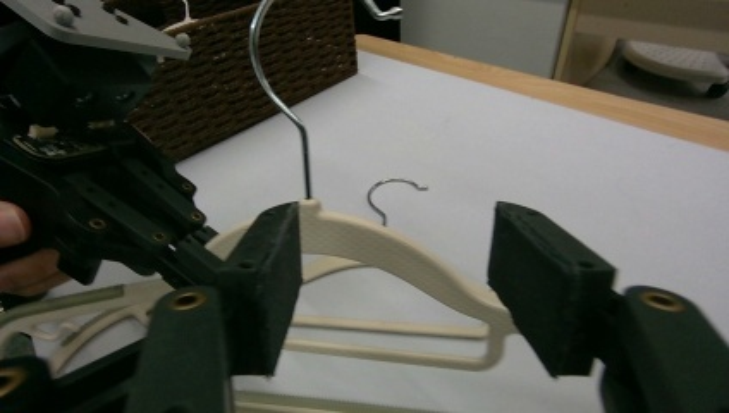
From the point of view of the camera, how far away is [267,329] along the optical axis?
0.07 m

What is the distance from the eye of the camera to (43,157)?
0.478 feet

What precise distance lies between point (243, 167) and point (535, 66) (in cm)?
137.6

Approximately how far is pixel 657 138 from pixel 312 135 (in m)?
0.34

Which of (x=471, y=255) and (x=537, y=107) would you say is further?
(x=537, y=107)

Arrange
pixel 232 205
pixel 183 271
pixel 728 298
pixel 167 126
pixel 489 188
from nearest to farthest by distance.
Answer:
pixel 183 271
pixel 728 298
pixel 489 188
pixel 232 205
pixel 167 126

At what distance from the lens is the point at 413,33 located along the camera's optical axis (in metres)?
1.65

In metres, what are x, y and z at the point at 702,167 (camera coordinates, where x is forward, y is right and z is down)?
(0.307, 0.280, -0.032)

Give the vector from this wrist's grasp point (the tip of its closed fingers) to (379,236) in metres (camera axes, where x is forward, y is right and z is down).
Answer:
(0.052, -0.002, 0.007)

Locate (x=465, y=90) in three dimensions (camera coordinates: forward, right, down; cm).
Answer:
(45.4, 12.3, -14.1)

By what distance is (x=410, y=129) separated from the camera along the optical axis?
0.40 m

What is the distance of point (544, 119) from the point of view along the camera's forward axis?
38.8 centimetres

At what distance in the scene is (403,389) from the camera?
20.5cm

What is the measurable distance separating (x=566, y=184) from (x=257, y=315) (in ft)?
1.01

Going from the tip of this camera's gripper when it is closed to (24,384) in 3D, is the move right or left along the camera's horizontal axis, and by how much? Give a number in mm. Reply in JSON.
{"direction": "left", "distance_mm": 59}

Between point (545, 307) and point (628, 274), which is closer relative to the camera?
point (545, 307)

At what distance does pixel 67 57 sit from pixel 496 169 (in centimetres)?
30.5

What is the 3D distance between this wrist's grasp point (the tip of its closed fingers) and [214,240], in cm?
9.8

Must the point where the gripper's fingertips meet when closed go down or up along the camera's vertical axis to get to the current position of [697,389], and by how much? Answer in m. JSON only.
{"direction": "down", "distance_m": 0.018}

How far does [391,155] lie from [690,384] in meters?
0.33

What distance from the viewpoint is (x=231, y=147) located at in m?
0.42

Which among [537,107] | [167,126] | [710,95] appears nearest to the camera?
[167,126]

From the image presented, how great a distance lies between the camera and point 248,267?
74 millimetres

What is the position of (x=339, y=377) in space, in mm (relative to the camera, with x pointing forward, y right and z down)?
(214, -14, 99)

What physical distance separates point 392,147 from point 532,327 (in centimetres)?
30.9

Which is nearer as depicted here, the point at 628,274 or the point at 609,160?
the point at 628,274

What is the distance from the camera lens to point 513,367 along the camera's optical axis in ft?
0.68
